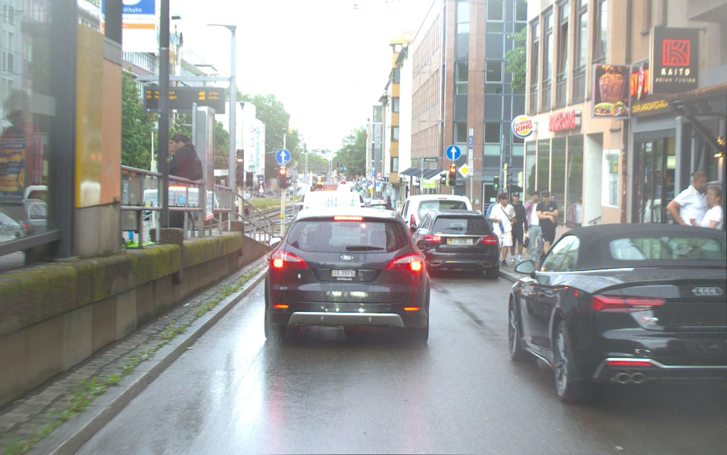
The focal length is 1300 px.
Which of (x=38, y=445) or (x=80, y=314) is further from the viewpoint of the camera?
(x=80, y=314)

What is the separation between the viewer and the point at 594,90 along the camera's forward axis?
29287 millimetres

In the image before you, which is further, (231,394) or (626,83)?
(626,83)

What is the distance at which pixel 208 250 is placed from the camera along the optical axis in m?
18.6

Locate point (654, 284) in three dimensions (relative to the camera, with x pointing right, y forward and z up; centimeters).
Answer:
(211, 935, -44)

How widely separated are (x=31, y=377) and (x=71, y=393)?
49 cm

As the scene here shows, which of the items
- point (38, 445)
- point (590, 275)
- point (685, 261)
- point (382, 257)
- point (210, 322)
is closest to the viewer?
point (38, 445)

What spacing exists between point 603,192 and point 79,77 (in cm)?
2004

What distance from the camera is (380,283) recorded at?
13.1 metres

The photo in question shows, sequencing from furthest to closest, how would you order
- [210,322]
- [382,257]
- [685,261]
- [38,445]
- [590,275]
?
[210,322] → [382,257] → [590,275] → [685,261] → [38,445]

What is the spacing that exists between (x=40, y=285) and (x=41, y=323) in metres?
0.27

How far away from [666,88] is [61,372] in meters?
12.2

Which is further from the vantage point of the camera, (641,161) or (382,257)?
(641,161)

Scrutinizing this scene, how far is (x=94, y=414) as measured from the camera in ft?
28.5

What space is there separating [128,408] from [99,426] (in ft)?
3.40

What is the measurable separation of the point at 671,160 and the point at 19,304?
17.7 metres

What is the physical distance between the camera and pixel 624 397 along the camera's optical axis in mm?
9252

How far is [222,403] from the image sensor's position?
9.90 m

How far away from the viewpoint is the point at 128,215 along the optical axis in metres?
13.1

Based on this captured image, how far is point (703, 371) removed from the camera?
9.19m

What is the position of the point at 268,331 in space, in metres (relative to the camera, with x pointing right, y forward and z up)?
(-0.96, 13.40, -1.11)

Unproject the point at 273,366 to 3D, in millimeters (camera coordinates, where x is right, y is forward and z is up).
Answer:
(-848, 12625, -1381)

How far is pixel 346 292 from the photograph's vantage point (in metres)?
13.2
